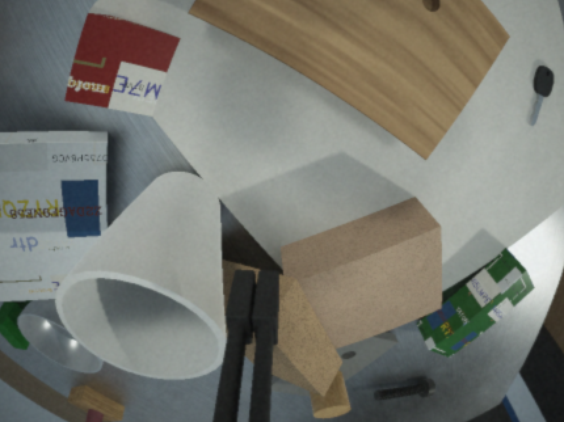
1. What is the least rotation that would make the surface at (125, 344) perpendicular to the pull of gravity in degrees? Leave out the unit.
83
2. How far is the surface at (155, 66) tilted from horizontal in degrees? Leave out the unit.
28
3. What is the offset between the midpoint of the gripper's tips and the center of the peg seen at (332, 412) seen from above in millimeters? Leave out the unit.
249
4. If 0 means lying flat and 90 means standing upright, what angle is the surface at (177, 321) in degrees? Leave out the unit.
83
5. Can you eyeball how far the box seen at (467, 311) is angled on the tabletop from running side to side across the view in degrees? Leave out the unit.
50
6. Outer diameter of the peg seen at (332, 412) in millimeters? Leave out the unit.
39
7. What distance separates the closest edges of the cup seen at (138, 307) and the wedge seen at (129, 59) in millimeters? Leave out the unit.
34
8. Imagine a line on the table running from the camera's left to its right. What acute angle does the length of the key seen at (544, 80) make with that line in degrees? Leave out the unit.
82
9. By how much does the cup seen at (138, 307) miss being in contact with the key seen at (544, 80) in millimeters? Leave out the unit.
229
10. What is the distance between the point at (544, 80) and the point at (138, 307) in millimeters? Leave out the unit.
302
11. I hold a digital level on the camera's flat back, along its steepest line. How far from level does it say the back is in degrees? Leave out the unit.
32
